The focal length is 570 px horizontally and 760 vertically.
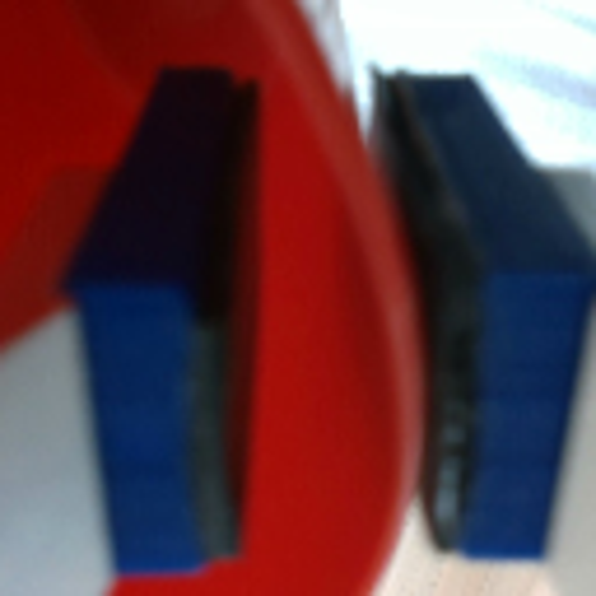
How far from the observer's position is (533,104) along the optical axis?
0.237m

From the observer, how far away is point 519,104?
237mm

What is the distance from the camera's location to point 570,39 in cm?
22.7

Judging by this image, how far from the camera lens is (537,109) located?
0.778 ft
